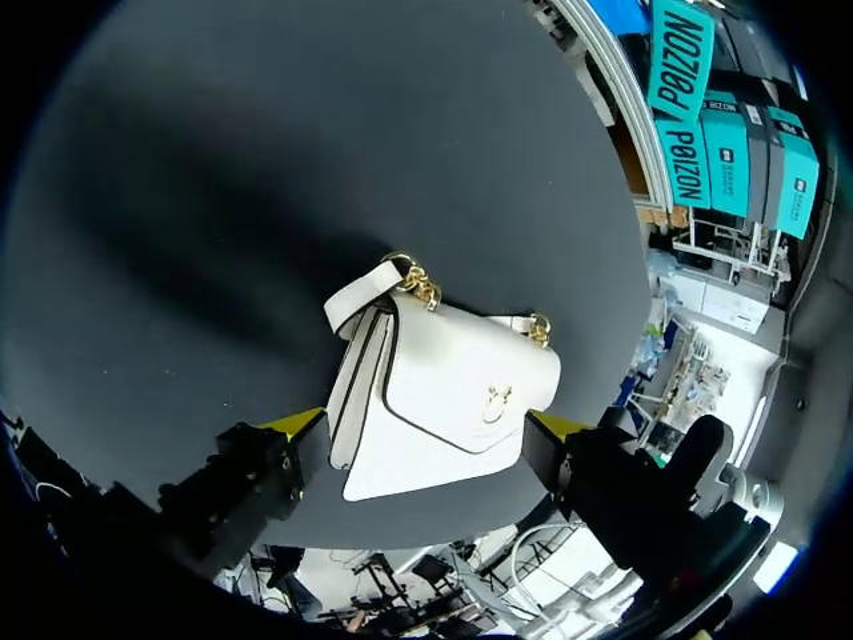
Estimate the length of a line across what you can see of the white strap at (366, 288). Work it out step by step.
Physical size ≈ 5.2 cm
Edges: (331, 327), (390, 262)
Apparent size = √((390 - 331)² + (327 - 262)²) = 88 px
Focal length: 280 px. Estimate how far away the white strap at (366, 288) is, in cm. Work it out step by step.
Depth = focal length · physical size / apparent size = 280 · 5.2 / 88 = 16.5 cm
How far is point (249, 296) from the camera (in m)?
0.149
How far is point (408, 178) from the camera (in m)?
0.179
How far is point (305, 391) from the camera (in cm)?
18.4
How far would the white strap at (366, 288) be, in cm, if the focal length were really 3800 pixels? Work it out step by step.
Depth = focal length · physical size / apparent size = 3800 · 5.2 / 88 = 224.5 cm
